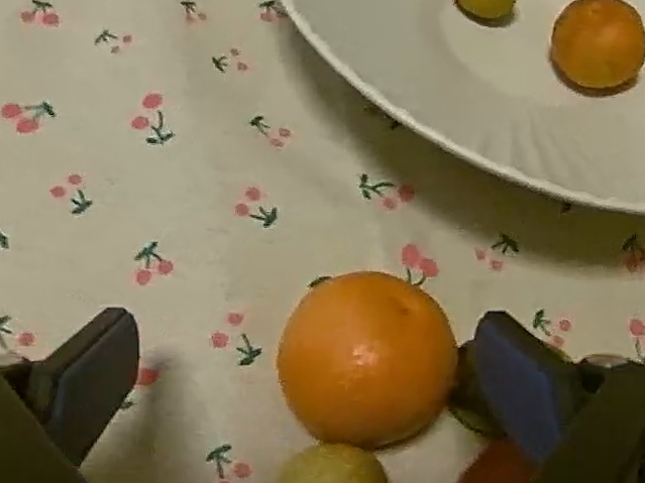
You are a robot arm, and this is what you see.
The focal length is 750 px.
Query: If this were one lens of a stereo pair, which would show the larger disparity between left and right images: the small orange fruit seen at (597, 39) or the large orange seen at (366, 358)?
Result: the large orange
Query: If the small orange fruit seen at (597, 39) must end up exactly halfway across the photo, which way does it travel, right or left?
Result: left
Query: To stack the small orange fruit seen at (597, 39) on top of the large orange seen at (366, 358), which way across the picture must the small orange fruit seen at (597, 39) be moved, left or right?
Result: left
